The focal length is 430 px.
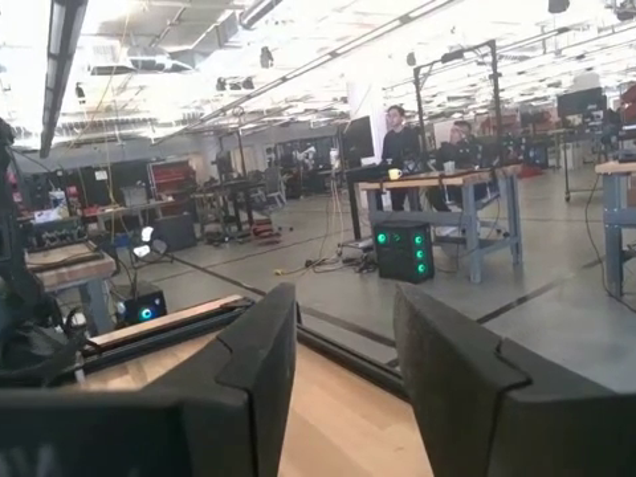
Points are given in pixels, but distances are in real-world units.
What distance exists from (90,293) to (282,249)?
9.584 feet

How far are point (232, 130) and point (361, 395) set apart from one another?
15.695ft

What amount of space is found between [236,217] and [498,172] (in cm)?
294.3

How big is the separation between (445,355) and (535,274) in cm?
356.3

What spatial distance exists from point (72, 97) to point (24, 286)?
4797 millimetres

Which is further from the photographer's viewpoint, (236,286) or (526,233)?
(526,233)

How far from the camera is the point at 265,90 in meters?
4.87

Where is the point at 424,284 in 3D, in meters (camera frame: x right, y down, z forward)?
(0.833, 0.358, 3.408)

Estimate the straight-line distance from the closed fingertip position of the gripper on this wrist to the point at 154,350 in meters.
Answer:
0.71

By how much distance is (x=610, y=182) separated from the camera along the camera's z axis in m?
2.66

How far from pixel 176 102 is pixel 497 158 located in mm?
3412

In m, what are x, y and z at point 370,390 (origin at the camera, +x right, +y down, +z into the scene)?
(0.062, 0.180, 0.515)

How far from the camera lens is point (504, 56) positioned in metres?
4.04

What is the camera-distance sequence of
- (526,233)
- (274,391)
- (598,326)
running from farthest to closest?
(526,233)
(598,326)
(274,391)

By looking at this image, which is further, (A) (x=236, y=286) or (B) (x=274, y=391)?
(A) (x=236, y=286)

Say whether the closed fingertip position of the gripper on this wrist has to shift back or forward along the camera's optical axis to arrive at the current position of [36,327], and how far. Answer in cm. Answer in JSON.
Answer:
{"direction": "forward", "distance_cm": 36.1}

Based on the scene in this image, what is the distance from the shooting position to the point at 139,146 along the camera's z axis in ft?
15.49

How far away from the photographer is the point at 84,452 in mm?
35

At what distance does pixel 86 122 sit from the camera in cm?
449.6

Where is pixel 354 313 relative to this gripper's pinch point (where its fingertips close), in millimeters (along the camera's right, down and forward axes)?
(243, 503, 2911)

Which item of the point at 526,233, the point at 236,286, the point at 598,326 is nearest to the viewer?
the point at 598,326

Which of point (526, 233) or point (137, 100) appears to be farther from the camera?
point (137, 100)

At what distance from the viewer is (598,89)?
3613 millimetres

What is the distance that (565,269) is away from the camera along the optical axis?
3.25 meters

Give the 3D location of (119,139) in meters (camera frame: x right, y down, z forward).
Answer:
(-2.169, -1.080, 4.640)

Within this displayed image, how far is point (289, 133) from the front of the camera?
4.97 meters

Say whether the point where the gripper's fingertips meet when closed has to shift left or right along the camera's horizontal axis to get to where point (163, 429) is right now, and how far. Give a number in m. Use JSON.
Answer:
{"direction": "left", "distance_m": 0.021}
